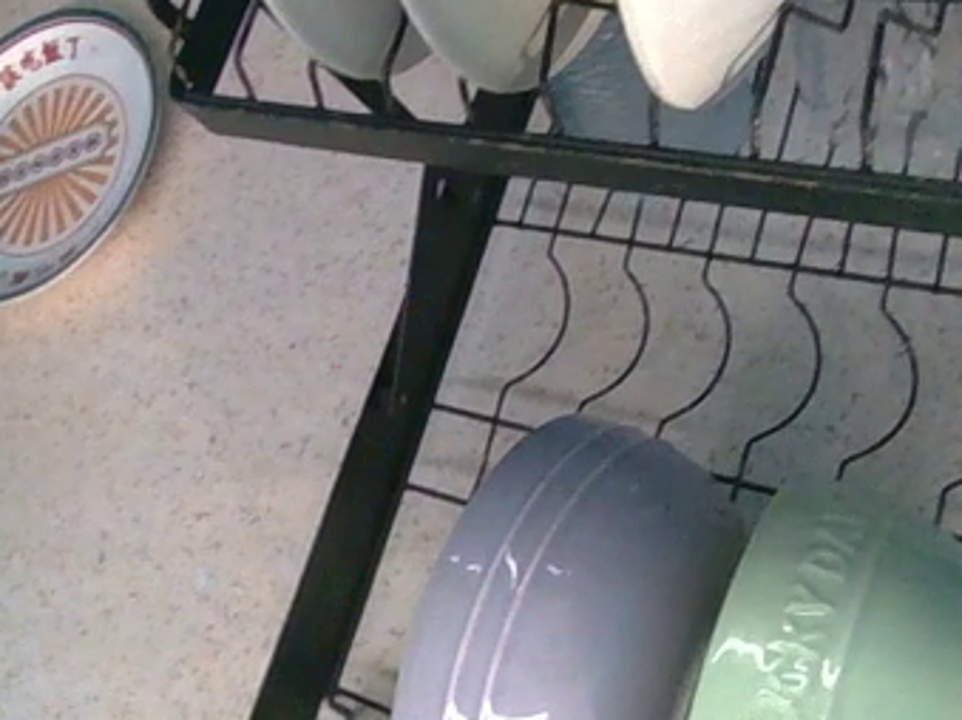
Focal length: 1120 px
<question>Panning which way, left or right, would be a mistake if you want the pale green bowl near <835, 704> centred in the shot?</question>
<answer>left</answer>
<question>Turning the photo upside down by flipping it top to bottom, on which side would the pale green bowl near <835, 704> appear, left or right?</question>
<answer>right</answer>
